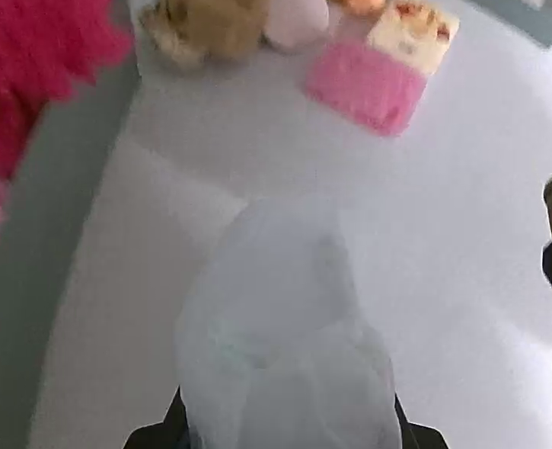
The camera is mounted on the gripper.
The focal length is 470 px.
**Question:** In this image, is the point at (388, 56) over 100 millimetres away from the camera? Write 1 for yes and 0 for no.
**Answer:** 1

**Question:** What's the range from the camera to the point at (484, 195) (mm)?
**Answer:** That's 287 millimetres.

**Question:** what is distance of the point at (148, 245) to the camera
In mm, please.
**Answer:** 244 millimetres, roughly.

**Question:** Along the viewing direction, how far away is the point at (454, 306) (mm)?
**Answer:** 261 millimetres.

